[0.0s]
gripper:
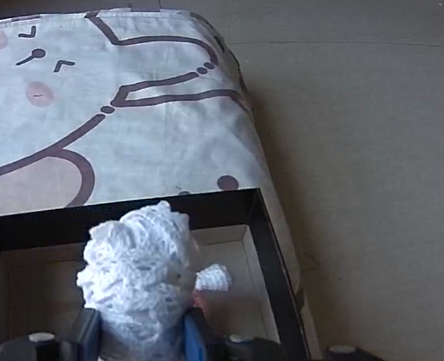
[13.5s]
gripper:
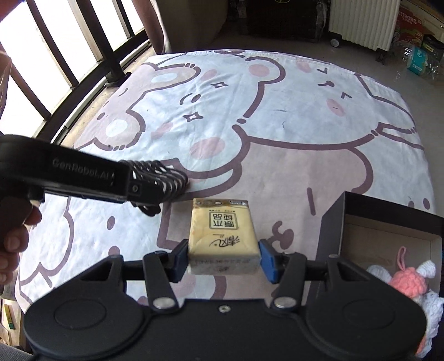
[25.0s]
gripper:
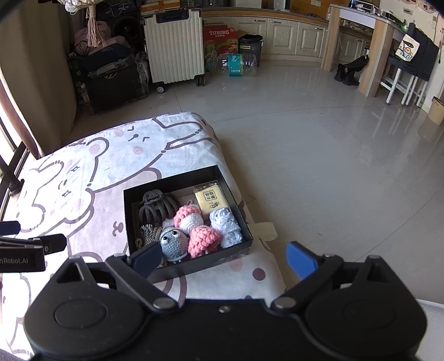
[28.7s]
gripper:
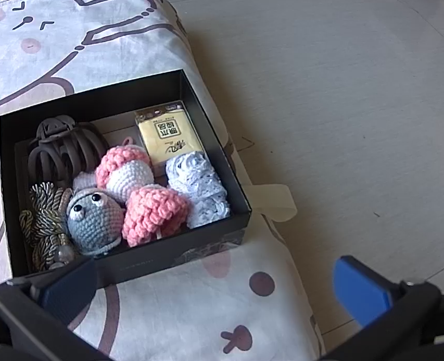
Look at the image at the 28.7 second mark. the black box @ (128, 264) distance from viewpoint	30.4 cm
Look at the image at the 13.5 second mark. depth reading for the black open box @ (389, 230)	19.7 cm
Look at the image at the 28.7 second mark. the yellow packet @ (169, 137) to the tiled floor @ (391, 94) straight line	57.0 cm
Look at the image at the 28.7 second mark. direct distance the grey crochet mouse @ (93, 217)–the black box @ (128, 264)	5.0 cm
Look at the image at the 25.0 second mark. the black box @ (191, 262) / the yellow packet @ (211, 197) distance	15.2 cm
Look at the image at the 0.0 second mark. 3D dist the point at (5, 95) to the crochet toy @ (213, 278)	32.9 cm
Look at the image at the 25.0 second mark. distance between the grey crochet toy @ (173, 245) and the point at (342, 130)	102.5 cm
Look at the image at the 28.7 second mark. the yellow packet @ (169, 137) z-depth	39.3 cm
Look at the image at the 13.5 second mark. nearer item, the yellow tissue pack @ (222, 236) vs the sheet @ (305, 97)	the yellow tissue pack
